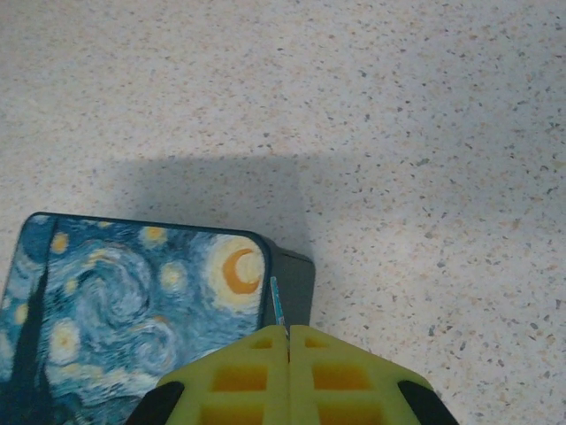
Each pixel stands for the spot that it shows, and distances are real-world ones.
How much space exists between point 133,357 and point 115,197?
0.170 meters

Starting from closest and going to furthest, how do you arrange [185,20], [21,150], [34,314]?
[34,314] → [185,20] → [21,150]

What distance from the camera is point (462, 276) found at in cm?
18.6

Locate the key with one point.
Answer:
[279, 305]

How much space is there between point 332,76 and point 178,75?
138mm

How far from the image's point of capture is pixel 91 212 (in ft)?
0.987

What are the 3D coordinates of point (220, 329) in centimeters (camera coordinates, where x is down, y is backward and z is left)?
(4.9, -15.0, 2.8)

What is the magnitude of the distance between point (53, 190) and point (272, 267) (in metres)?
0.281

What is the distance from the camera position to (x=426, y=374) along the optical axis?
0.183 m

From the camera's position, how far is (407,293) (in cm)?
19.5

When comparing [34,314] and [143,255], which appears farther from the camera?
[34,314]

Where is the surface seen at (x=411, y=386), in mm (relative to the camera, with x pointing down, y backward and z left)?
(31, -62, -23)

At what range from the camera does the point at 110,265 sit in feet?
0.592

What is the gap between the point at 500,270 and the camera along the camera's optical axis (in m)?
0.180

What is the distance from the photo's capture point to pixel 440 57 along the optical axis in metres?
0.215

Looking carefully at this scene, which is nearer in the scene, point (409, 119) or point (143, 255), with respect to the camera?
point (143, 255)

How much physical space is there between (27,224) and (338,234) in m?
0.192

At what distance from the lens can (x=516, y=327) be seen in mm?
173
